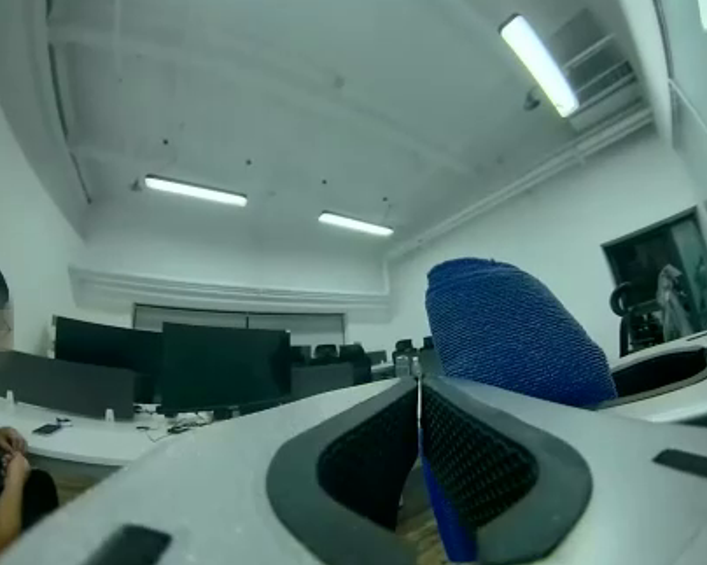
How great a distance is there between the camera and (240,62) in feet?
6.249

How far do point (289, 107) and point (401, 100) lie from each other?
3.985 ft

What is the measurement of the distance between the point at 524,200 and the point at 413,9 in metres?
2.723

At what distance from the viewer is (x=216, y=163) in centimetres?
325.0

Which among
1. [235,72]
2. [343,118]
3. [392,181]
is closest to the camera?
[235,72]

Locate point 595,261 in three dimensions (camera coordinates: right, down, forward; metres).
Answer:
(2.764, -0.165, 2.260)

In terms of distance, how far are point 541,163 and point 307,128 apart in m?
2.855

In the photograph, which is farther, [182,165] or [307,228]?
[307,228]

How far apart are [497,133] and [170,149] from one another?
13.854 ft

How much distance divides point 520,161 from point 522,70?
1.344 meters

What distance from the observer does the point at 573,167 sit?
238.8 cm

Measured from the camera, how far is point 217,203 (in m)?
4.204

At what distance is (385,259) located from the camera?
5.293 metres

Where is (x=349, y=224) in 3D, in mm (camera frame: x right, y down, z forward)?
(-75, -824, 3760)

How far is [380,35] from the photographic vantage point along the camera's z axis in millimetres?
1742

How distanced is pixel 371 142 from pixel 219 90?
1814 millimetres

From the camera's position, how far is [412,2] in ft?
4.695

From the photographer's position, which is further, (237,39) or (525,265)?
(525,265)

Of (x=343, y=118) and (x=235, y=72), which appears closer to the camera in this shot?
(x=235, y=72)

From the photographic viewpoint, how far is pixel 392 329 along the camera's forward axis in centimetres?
516.9

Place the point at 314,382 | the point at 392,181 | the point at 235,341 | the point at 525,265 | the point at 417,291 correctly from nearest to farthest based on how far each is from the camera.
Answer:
the point at 235,341 < the point at 314,382 < the point at 525,265 < the point at 392,181 < the point at 417,291

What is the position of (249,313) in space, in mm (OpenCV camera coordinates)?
(-1773, 550, 4544)

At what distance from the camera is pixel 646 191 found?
166.9cm
